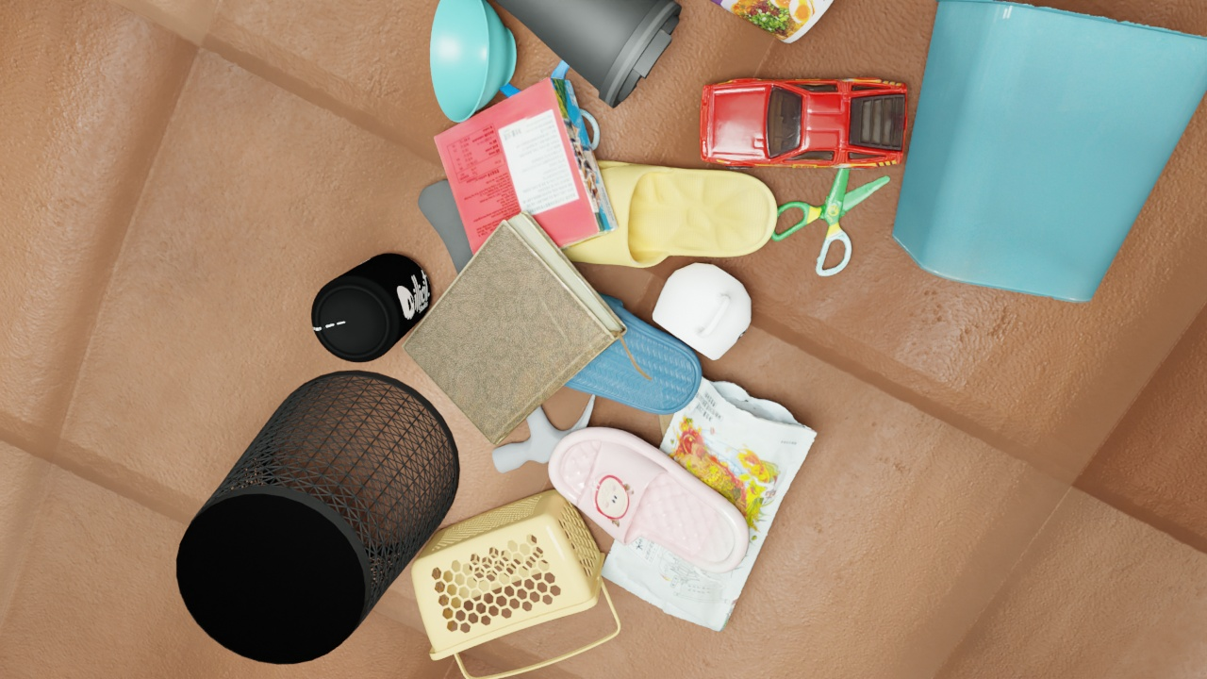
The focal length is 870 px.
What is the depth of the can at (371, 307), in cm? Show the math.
Edge pixels: (318, 339), (428, 277)
Physical span across the line of sight ≈ 12.1 cm
Apparent span = √((428 - 318)² + (339 - 277)²) = 126 px
Distance from the camera = focal length · physical span / apparent span = 870 · 12.1 / 126 = 83.5 cm
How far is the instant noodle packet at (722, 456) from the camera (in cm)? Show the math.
Edge pixels: (759, 398), (658, 609)
Physical span across the line of sight ≈ 24.2 cm
Apparent span = √((759 - 658)² + (609 - 398)²) = 234 px
Distance from the camera = focal length · physical span / apparent span = 870 · 24.2 / 234 = 90.0 cm
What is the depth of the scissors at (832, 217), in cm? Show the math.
Edge pixels: (877, 178), (828, 276)
Physical span across the line of sight ≈ 10.8 cm
Apparent span = √((877 - 828)² + (276 - 178)²) = 110 px
Distance from the camera = focal length · physical span / apparent span = 870 · 10.8 / 110 = 85.4 cm
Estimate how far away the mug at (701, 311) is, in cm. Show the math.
Edge pixels: (666, 279), (743, 333)
Physical span across the line of sight ≈ 8.9 cm
Apparent span = √((743 - 666)² + (333 - 279)²) = 94 px
Distance from the camera = focal length · physical span / apparent span = 870 · 8.9 / 94 = 82.4 cm
